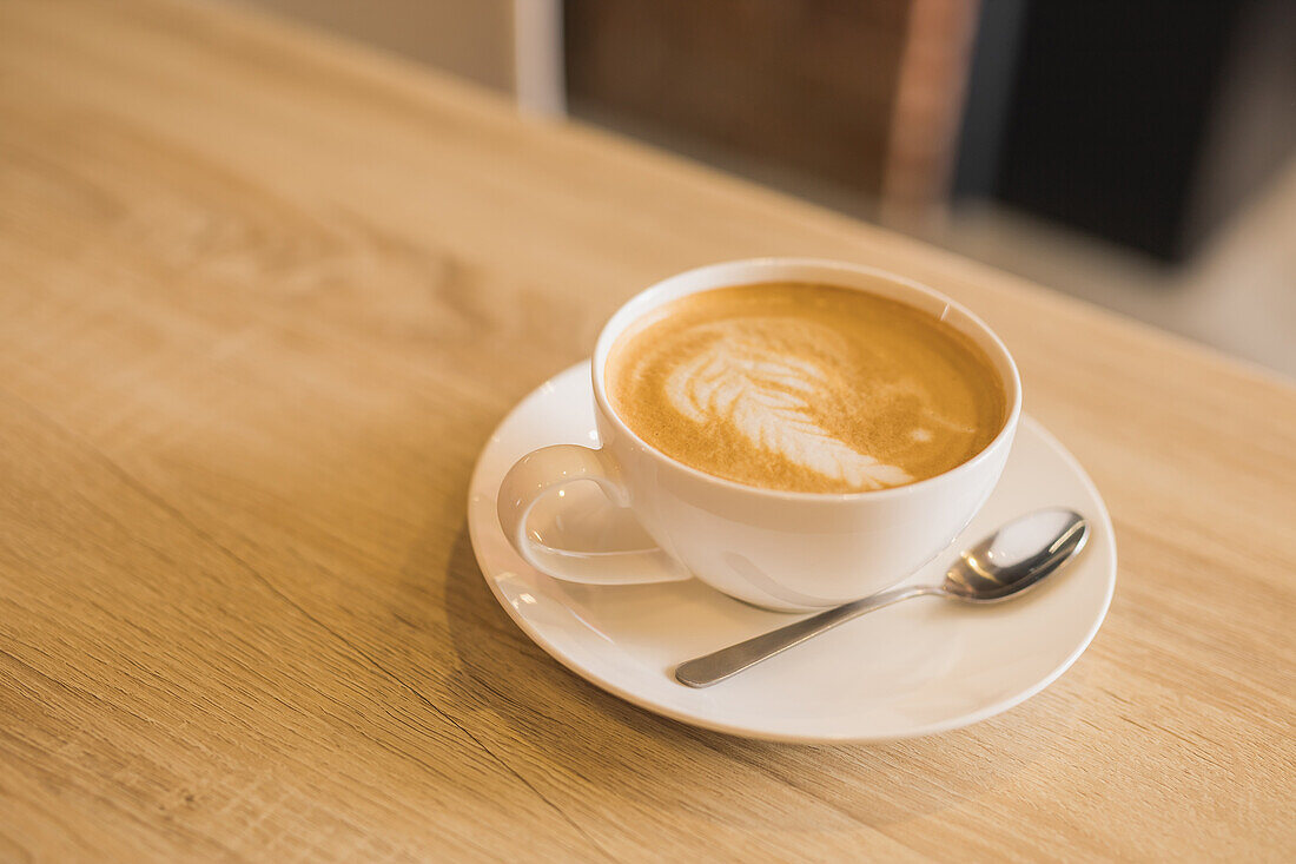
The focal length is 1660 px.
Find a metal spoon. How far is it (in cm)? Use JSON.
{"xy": [963, 582], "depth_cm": 40.1}
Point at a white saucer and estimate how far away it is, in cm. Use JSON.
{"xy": [826, 670], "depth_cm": 37.9}
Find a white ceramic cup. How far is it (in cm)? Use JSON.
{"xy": [748, 515], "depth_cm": 36.3}
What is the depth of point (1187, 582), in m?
0.42
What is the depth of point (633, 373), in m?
0.42
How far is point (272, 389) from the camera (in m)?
0.48
